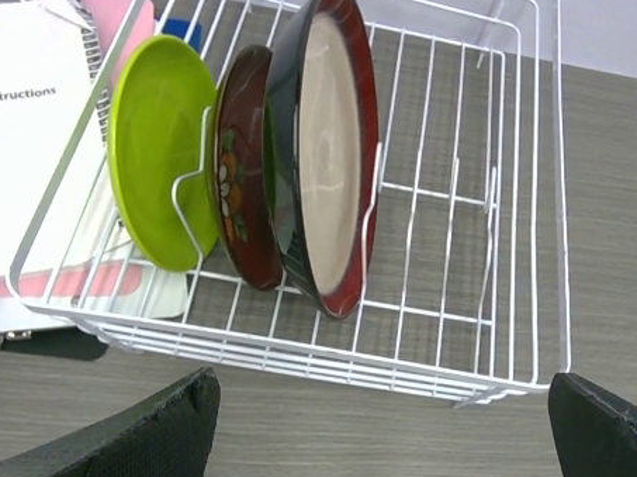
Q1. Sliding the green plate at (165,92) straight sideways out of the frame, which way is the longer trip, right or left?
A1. Right.

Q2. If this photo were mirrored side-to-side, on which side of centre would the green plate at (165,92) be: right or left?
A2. Right.

